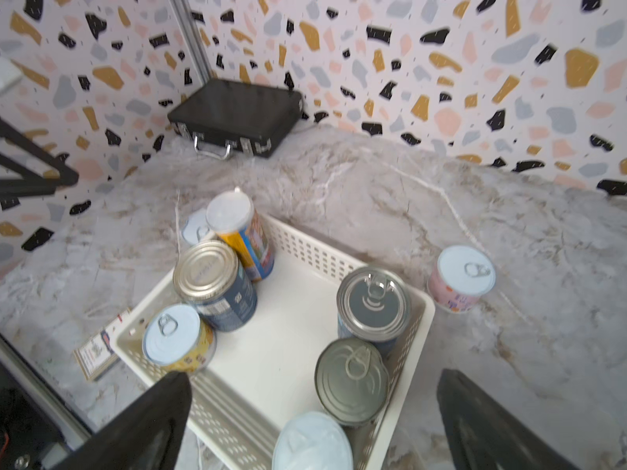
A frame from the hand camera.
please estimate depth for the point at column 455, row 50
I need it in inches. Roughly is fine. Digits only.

19

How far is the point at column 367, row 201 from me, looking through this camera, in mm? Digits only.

540

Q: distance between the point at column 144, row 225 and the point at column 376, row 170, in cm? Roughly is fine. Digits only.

51

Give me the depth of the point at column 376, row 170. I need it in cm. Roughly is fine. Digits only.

59

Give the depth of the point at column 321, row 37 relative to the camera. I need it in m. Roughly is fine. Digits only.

0.59

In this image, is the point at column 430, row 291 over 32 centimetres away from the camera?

yes

